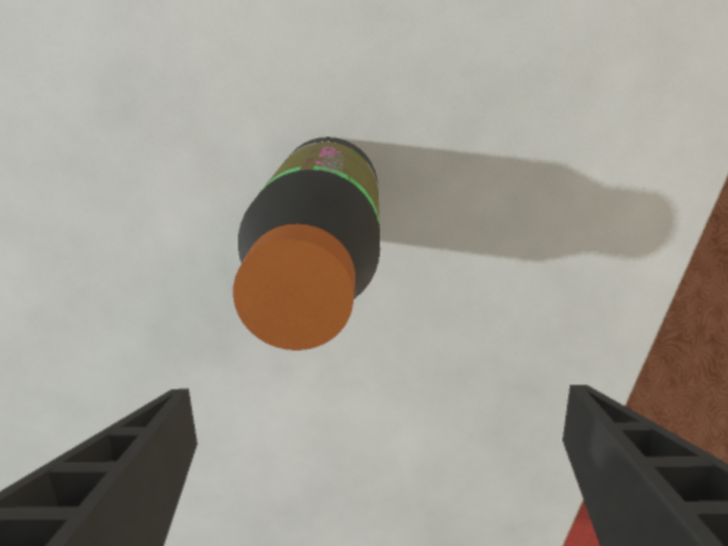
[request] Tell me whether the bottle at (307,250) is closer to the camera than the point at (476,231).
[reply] Yep.
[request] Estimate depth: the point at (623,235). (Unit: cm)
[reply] Around 26.4 cm.
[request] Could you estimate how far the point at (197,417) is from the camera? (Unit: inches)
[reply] 11.9 in from the camera.
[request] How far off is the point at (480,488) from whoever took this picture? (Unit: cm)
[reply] It's 31.7 cm away.
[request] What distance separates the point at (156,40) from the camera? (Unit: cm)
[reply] Close to 23.7 cm.
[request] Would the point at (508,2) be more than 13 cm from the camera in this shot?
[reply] Yep.
